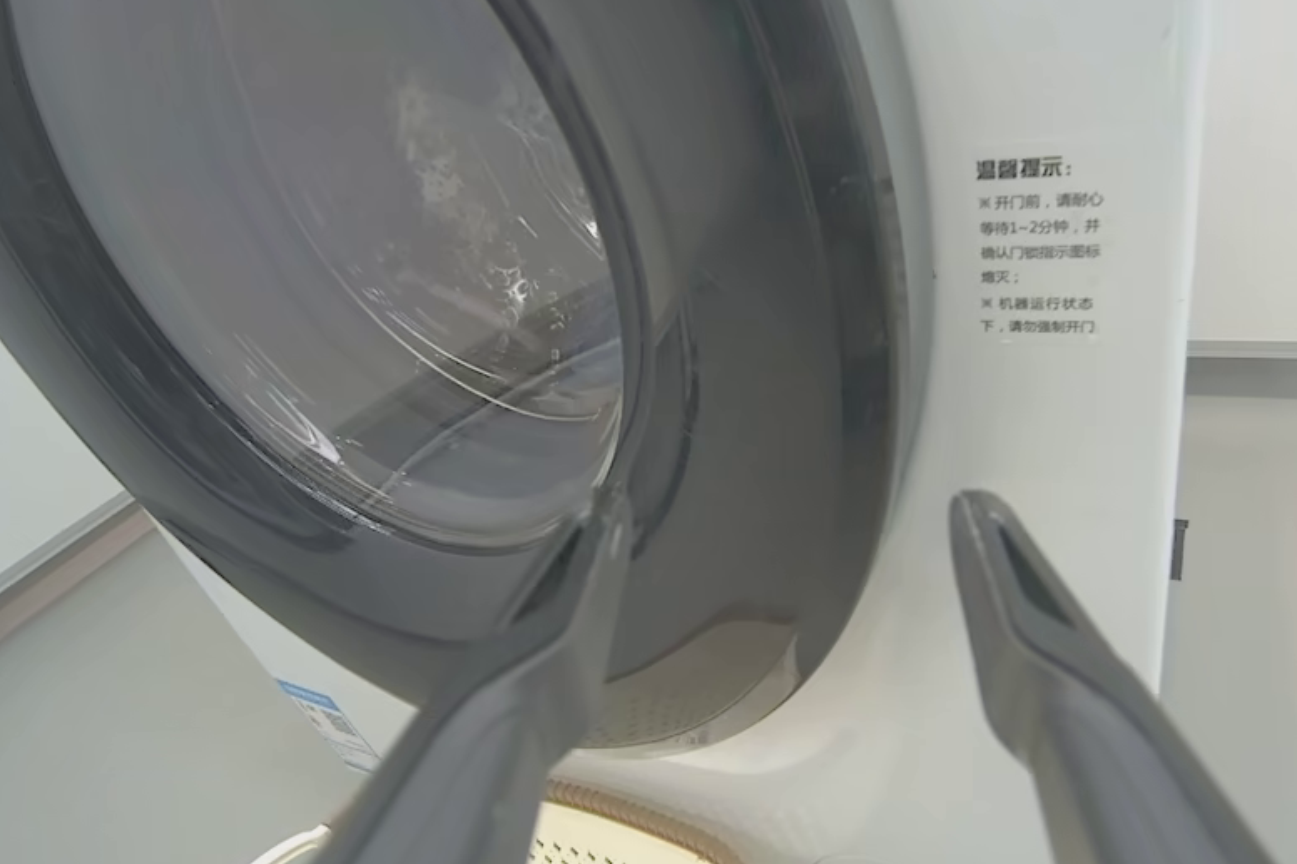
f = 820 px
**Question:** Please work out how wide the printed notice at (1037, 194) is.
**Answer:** About 30 millimeters across.

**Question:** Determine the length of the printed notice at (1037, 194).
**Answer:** That's around 47 millimeters.

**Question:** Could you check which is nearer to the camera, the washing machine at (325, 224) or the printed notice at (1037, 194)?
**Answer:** The nearer one is the printed notice.

